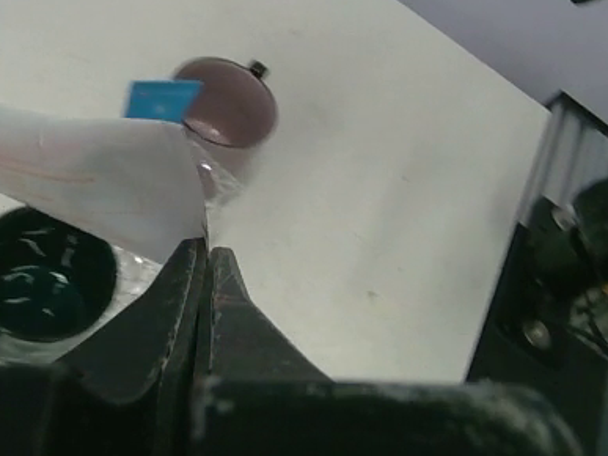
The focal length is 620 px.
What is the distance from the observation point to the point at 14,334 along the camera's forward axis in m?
0.331

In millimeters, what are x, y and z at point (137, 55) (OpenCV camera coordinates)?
(-161, -166, 575)

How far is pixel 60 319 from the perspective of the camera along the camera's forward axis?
1.376 feet

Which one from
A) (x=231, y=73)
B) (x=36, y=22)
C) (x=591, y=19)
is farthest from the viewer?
(x=591, y=19)

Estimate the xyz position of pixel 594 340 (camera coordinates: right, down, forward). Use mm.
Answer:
(286, 110, 656)

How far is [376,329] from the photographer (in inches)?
21.69

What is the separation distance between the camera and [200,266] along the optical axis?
0.125 meters

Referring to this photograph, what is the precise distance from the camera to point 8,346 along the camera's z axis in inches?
13.84

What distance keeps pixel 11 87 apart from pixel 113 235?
407mm

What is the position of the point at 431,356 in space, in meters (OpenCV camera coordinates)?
(0.109, 0.111, 0.564)

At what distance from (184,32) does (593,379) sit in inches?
20.76

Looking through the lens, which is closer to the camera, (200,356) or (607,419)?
(200,356)

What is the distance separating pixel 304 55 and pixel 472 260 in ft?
0.917

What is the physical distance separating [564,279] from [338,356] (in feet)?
0.854

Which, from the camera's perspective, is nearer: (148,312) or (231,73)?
(148,312)

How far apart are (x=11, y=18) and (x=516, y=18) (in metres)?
0.613

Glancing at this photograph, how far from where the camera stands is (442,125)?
72.7 centimetres

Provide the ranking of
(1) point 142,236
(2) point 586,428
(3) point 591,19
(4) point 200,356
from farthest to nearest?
(3) point 591,19 → (2) point 586,428 → (1) point 142,236 → (4) point 200,356

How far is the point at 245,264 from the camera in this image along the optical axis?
0.522 meters

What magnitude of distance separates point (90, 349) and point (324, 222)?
50.1 cm

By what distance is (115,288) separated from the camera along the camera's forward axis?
0.368 metres

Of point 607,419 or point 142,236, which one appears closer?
point 142,236

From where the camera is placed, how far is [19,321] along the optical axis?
1.327 feet
